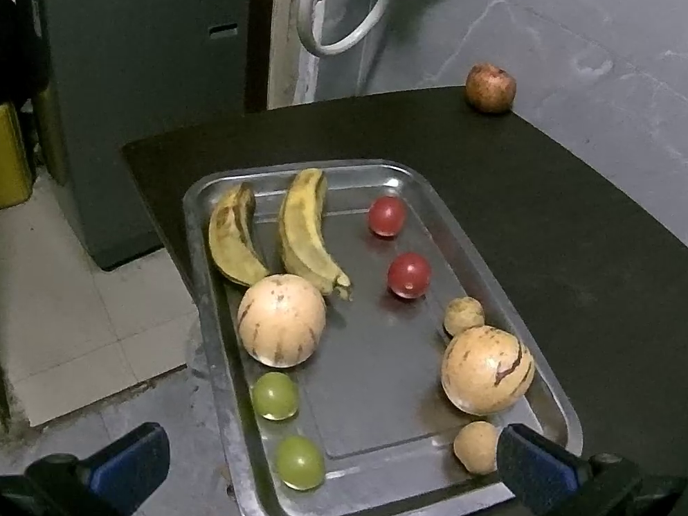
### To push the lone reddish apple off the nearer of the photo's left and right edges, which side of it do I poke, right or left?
left

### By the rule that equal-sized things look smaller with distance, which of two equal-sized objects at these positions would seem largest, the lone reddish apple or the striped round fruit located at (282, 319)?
the striped round fruit

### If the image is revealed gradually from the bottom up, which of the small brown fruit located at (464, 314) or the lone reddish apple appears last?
the lone reddish apple

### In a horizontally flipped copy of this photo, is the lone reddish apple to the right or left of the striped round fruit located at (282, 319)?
left

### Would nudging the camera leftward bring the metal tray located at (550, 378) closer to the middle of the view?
no

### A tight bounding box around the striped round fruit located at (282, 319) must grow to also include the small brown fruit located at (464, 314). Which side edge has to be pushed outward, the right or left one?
right

